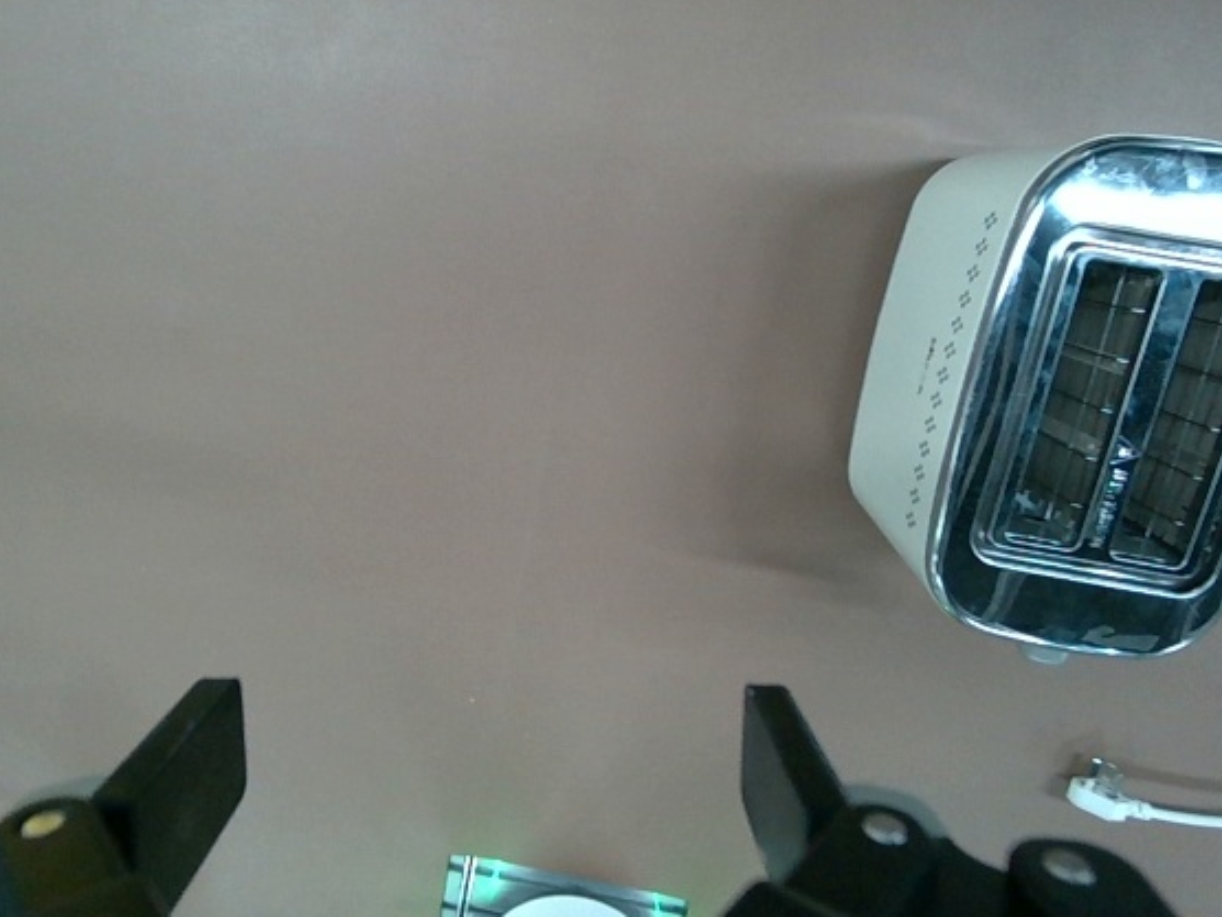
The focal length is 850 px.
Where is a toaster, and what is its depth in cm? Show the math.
Pixel: (1058, 456)
Edges: (1051, 152), (1051, 647)
Apparent span = 647 - 152 = 495 px
Actual span ~ 24.4 cm
Depth = focal length * actual span / apparent span = 850 * 24.4 / 495 = 41.9 cm
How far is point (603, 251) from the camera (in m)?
0.576
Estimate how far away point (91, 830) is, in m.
0.106
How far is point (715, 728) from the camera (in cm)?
64.6
